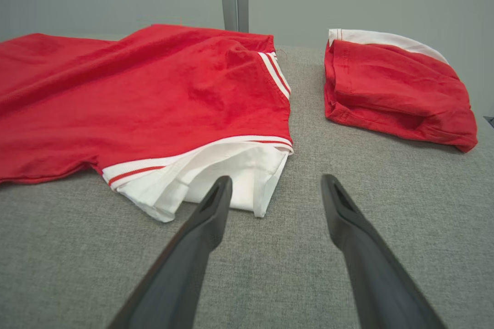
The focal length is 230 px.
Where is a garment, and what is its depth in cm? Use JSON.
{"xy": [397, 95], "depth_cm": 22.1}
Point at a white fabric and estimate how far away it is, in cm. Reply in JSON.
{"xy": [360, 37], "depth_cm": 27.7}
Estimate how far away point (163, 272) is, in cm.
6.2
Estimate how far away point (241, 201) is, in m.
0.166
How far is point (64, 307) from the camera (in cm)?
13.0
